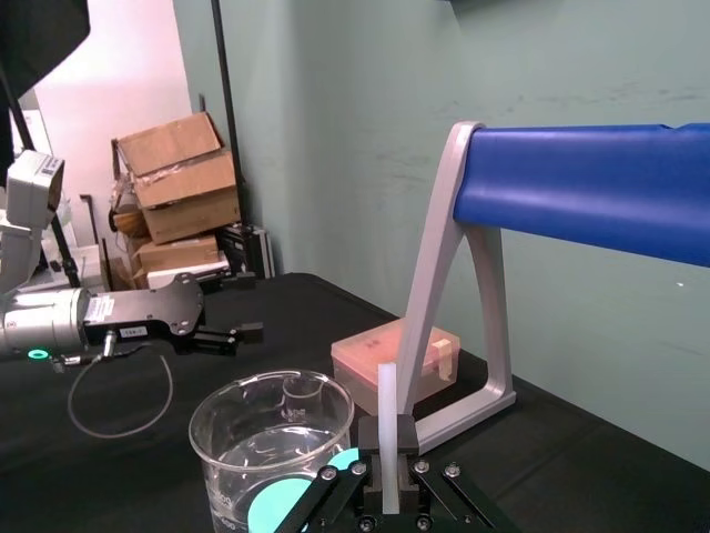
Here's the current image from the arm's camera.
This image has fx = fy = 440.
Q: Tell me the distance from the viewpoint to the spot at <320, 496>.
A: 135 mm from the camera.
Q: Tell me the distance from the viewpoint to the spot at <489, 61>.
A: 738 mm from the camera.
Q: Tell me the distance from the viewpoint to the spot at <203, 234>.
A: 1855 mm from the camera.
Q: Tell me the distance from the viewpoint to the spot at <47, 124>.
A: 2188 mm from the camera.
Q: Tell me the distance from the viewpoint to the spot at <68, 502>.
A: 348 mm from the camera.
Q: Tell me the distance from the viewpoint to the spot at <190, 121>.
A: 1717 mm from the camera.
